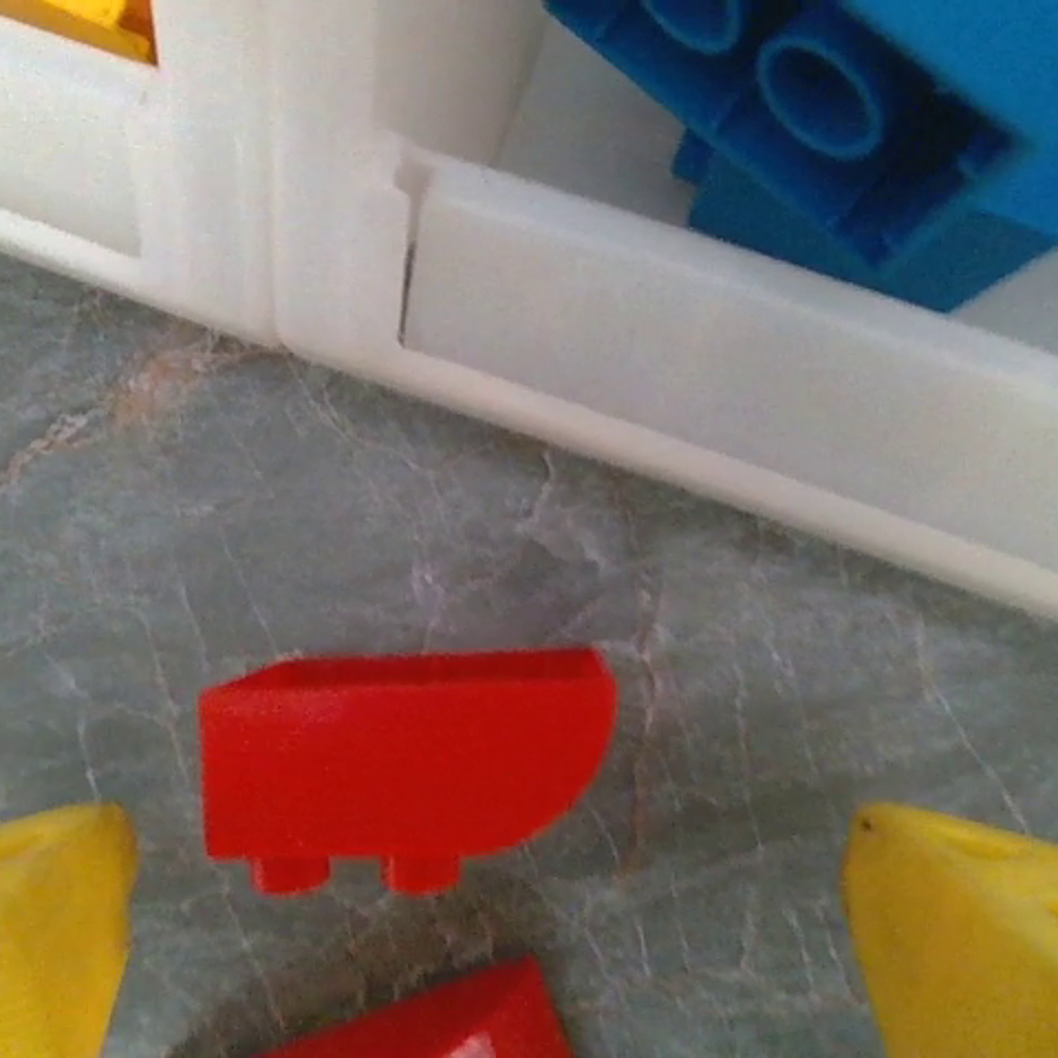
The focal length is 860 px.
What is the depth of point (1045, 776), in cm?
12.0
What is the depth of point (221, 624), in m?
0.130
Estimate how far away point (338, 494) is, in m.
0.130
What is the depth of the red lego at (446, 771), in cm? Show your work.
Physical size ≈ 4.4 cm
Opposite edges: (204, 781), (598, 766)
Apparent size = √((598 - 204)² + (781 - 766)²) = 394 px
Distance from the camera = focal length · physical size / apparent size = 860 · 4.4 / 394 = 9.6 cm
